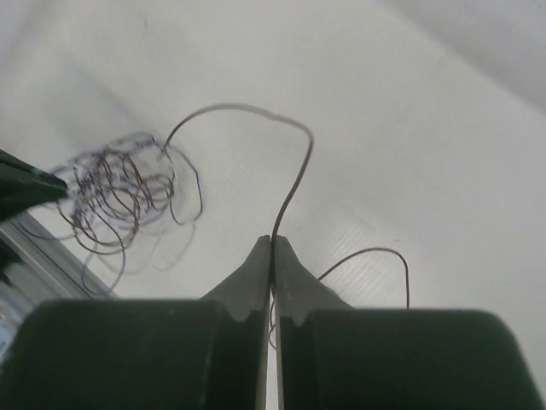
Input: Say the depth of the surface at (142, 155). Answer in centimetres.
Output: 37
Input: What distance separates the surface at (368, 100) from the surface at (73, 222), in centimetres?
Output: 36
Input: How far back from the lens is the surface at (368, 100), in centimetres?
Output: 36
Input: Straight-line distance, the surface at (142, 155) to the surface at (516, 86), in centimetres?
Output: 41
Input: I want to know how far the surface at (516, 86) is from the camera. Answer in centimetres.
Output: 35
Input: Depth reading at the surface at (385, 256), in centimetres?
Output: 36
Input: is the surface at (266, 94) closer than 20 centimeters to the camera
Output: no
Input: For the log: distance between the surface at (385, 256) and the surface at (11, 149), in centimetres?
Output: 44
